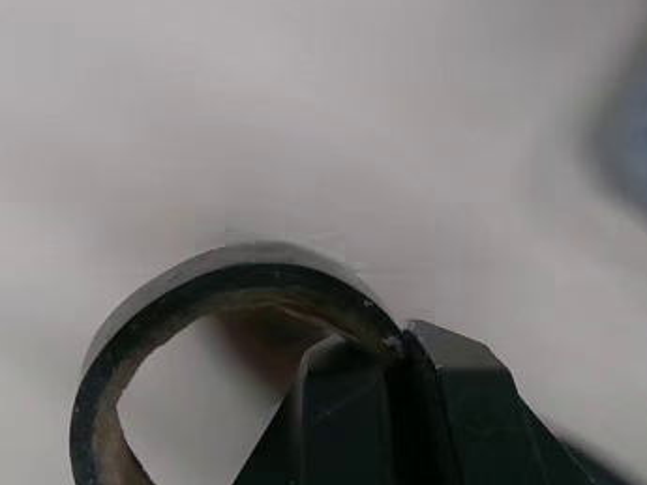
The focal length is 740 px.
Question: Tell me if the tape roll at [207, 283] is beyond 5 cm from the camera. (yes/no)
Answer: Yes.

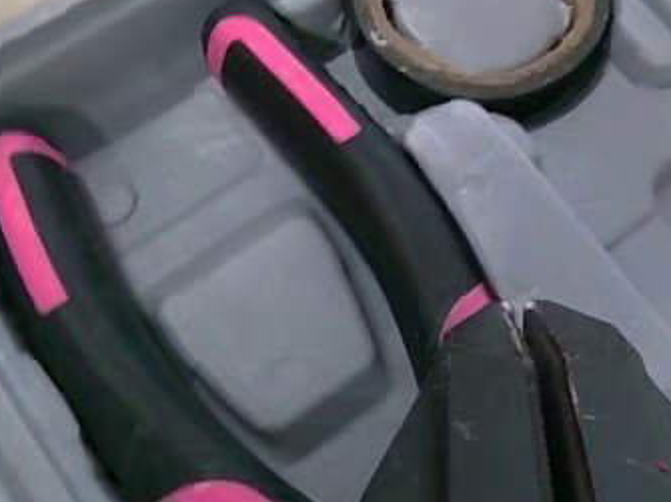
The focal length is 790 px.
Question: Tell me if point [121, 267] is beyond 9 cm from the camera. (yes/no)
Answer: Yes.

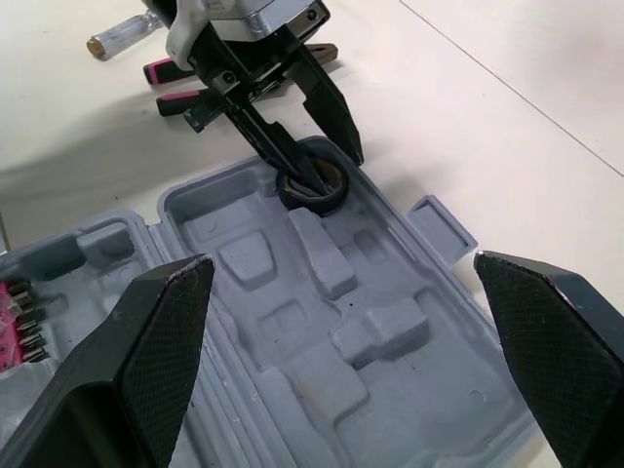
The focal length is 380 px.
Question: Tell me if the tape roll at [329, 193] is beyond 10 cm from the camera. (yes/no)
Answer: Yes.

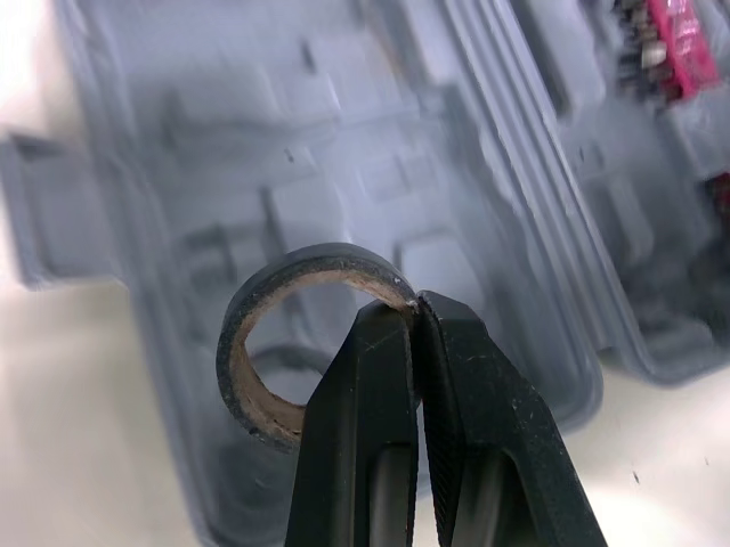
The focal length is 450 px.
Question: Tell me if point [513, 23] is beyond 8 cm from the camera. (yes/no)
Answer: Yes.

